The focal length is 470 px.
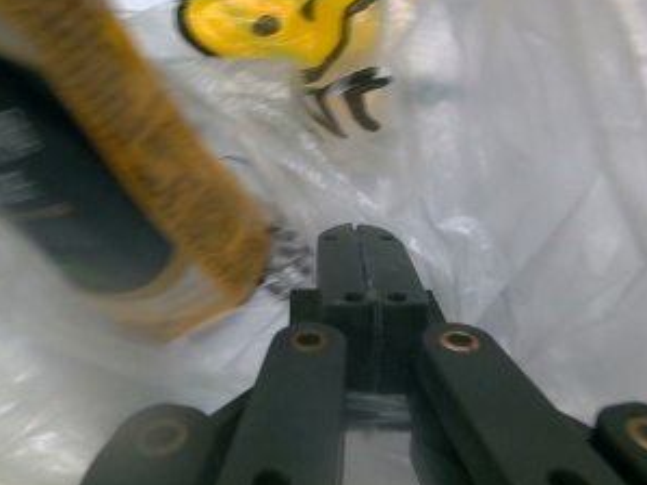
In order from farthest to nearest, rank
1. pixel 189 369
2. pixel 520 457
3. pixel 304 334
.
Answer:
pixel 189 369
pixel 304 334
pixel 520 457

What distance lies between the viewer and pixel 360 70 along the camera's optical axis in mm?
166

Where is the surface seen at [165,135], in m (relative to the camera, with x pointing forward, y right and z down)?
(0.107, -0.036, -0.025)

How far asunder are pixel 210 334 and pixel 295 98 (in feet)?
0.290

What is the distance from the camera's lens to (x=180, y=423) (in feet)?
0.184

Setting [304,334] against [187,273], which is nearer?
[304,334]

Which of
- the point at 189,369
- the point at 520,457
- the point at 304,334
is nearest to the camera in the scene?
the point at 520,457

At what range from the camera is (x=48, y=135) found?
8.7 centimetres

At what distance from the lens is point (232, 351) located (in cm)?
12.0

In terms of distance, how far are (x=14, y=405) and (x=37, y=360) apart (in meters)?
0.013

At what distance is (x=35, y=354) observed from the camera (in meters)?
0.125

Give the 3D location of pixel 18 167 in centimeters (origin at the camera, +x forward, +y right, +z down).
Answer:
(8.9, -5.9, -1.4)

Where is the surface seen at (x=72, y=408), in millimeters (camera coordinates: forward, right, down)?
(112, -61, 40)

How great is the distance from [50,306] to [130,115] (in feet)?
0.229

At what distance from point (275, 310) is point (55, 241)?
56mm

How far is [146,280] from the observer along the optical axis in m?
0.121

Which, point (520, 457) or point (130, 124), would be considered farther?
point (130, 124)

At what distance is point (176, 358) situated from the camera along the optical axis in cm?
12.0

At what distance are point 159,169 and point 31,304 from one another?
67mm

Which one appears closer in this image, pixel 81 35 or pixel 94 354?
pixel 81 35

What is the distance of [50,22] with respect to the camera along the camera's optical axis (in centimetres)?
7.8

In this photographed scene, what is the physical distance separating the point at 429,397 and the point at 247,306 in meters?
0.071

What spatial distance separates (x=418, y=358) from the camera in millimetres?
70
